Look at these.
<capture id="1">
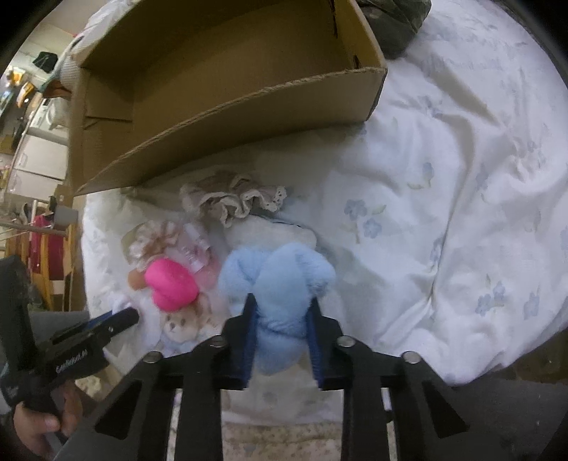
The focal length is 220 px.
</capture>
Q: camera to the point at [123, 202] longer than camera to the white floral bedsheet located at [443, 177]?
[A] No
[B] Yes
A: [B]
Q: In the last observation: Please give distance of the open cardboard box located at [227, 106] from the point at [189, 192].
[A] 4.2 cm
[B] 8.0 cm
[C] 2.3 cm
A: [B]
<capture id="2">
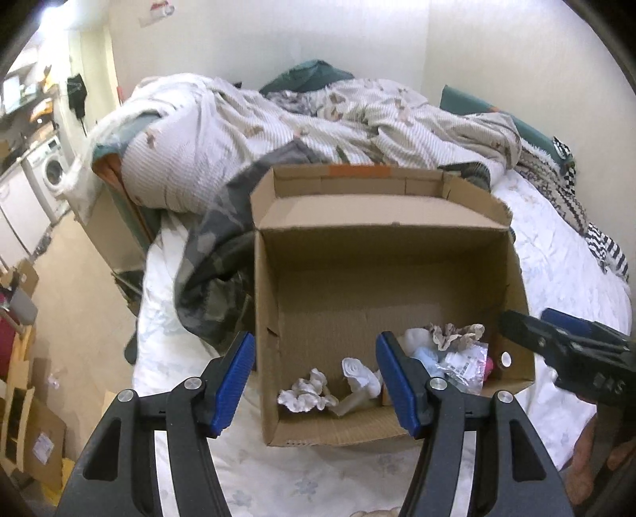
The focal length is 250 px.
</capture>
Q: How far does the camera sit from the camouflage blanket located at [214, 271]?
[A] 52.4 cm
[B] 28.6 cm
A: [B]
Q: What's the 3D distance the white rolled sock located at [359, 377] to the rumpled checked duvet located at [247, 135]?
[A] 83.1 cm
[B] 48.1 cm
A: [B]
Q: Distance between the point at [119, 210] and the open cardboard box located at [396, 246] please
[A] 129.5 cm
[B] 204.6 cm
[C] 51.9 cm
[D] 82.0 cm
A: [C]
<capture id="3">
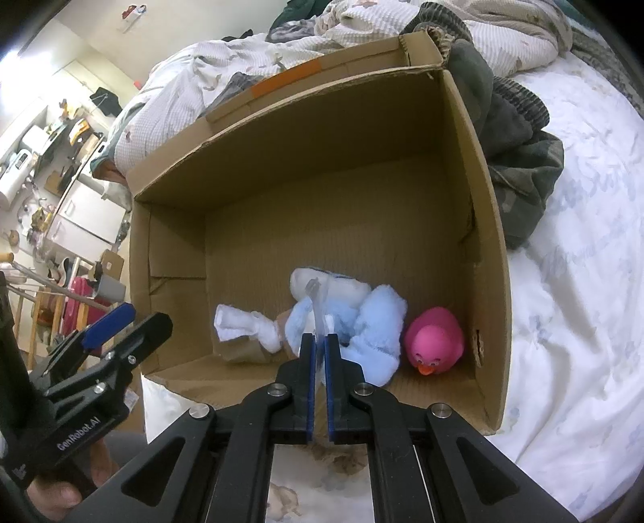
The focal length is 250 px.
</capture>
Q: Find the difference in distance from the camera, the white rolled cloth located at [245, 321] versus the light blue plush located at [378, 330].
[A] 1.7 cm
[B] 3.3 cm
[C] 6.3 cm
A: [C]
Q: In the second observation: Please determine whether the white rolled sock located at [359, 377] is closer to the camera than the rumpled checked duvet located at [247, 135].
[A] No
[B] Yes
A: [B]
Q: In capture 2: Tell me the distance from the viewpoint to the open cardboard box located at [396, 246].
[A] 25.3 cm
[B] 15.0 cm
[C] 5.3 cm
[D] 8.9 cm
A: [A]
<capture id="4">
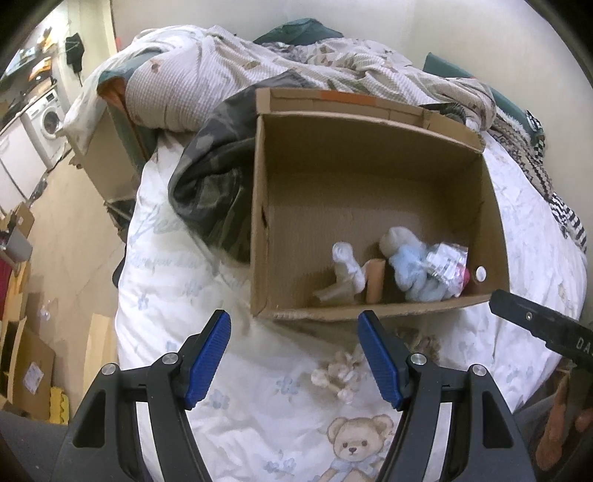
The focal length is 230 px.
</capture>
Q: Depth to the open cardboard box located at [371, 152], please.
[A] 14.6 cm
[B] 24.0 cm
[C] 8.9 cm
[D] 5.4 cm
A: [B]
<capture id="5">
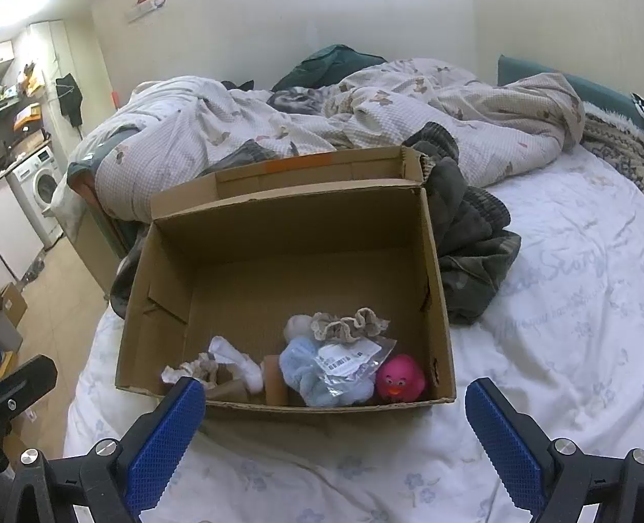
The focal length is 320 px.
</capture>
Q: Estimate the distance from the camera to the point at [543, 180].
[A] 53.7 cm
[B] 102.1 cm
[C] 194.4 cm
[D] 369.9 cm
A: [A]
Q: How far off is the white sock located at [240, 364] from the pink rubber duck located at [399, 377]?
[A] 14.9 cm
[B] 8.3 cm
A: [A]
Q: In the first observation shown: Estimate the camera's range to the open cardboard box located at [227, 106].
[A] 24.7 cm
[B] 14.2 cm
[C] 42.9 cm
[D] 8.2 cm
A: [D]
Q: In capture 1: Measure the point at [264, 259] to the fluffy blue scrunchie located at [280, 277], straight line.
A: 1.9 cm.
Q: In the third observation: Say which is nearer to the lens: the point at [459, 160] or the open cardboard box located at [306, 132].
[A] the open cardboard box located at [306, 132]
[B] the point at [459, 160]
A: [B]
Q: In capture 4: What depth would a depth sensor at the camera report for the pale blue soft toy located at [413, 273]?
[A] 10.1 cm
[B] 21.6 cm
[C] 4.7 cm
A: [B]
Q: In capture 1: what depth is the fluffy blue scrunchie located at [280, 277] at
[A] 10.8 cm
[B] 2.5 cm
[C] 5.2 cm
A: [A]
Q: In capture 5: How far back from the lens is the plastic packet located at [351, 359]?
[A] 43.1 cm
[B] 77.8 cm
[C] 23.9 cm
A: [C]
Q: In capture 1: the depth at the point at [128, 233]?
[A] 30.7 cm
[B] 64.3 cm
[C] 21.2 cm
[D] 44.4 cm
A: [C]
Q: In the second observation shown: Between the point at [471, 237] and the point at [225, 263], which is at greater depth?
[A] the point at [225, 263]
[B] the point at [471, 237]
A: [A]
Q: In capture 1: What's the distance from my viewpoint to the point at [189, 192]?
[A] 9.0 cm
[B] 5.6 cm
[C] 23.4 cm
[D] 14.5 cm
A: [D]
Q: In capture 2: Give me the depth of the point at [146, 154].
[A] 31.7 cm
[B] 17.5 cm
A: [A]
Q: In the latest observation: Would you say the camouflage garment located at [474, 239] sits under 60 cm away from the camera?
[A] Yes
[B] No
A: [A]
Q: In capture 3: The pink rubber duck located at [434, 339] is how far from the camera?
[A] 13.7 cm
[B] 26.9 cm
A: [A]
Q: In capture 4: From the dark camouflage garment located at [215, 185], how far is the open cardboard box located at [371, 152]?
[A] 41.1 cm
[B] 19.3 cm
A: [B]
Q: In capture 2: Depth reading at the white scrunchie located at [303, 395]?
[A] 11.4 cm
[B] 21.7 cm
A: [B]
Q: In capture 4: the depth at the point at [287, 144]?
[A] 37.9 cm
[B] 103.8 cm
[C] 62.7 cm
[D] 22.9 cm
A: [D]
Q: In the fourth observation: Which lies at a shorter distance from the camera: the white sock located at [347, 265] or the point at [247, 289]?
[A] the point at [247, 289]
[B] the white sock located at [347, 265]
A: [B]
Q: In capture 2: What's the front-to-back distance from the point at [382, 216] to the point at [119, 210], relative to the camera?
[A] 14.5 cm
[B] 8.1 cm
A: [A]
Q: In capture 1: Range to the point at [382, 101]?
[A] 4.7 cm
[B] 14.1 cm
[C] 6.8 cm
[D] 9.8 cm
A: [B]
